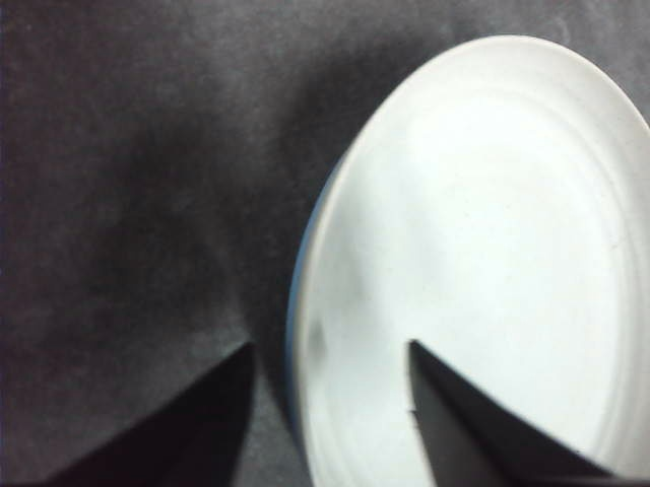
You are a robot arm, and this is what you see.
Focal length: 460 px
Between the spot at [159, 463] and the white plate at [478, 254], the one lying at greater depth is the white plate at [478, 254].
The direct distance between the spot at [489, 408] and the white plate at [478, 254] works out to 4.3 inches.
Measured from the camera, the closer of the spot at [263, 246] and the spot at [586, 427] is the spot at [263, 246].
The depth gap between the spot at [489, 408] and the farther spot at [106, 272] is 1.9 inches.
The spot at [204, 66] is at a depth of 5.9 inches.
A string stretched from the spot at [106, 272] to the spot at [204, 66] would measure 2.9 inches.
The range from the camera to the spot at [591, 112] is 7.7 inches.
